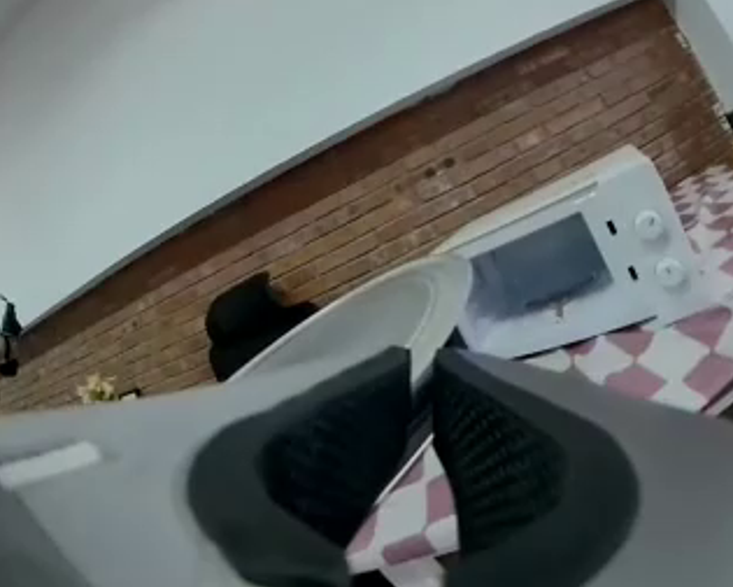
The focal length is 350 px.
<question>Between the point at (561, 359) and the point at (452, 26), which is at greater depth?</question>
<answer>The point at (452, 26)</answer>
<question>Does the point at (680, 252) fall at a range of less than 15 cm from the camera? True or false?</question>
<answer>False</answer>
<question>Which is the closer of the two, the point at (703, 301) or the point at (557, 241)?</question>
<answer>The point at (703, 301)</answer>
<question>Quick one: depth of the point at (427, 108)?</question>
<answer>106.0 cm</answer>
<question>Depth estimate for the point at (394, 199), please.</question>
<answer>116.4 cm</answer>
